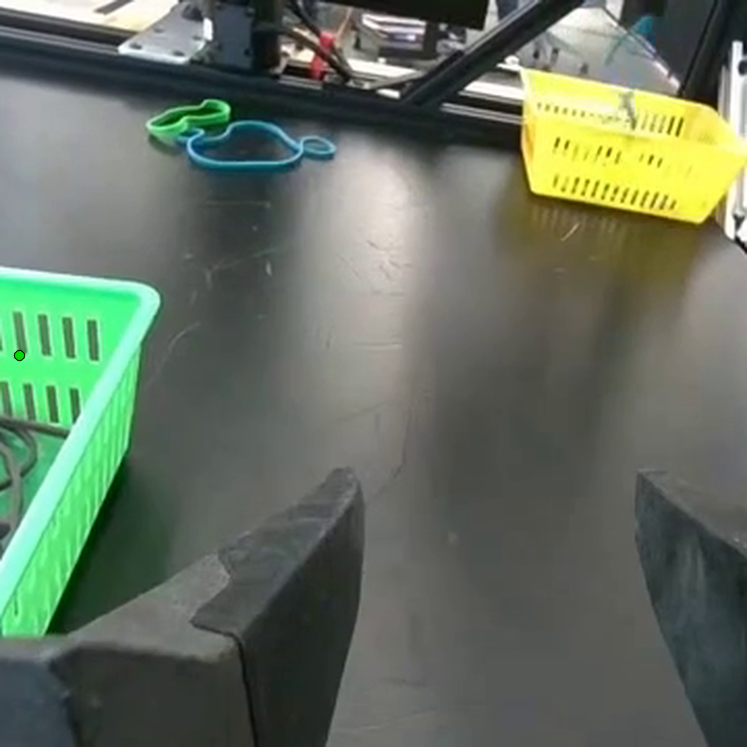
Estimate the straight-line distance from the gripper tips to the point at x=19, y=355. 17.3 cm
